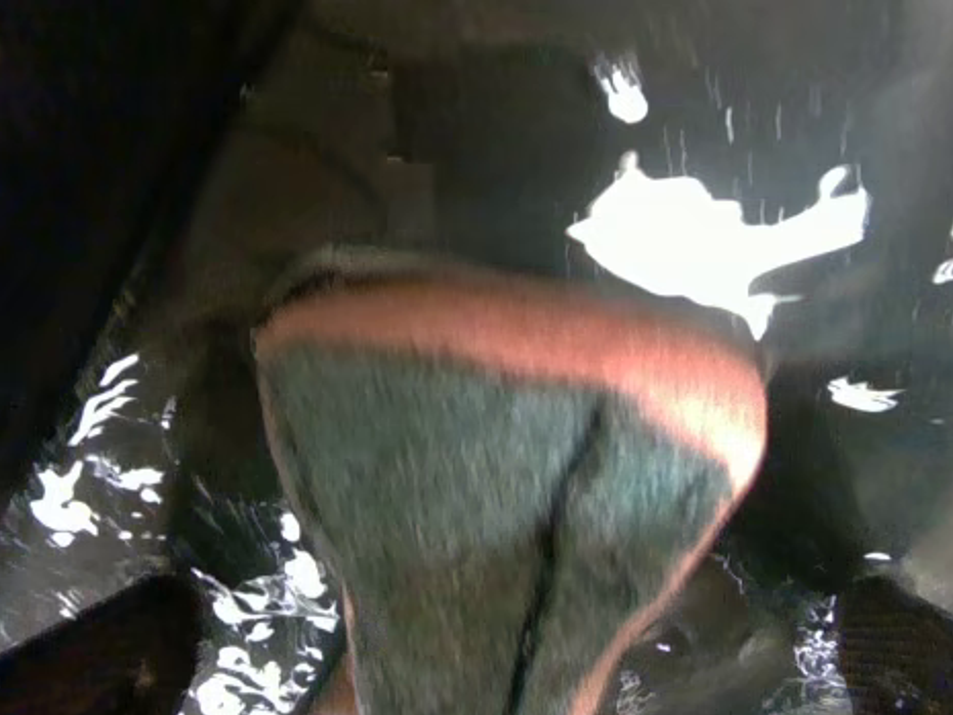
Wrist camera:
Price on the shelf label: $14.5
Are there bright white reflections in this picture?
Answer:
Yes, there are bright white reflections on both sides of the picture.
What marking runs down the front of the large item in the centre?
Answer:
A dark line, like a crease
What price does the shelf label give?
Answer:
The shelf label gives a price of $14.5.
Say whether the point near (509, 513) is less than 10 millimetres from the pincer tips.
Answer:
No.
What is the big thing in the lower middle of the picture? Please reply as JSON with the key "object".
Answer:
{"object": "fuzzy, cloth-like grey-green item with an orange-red edge"}
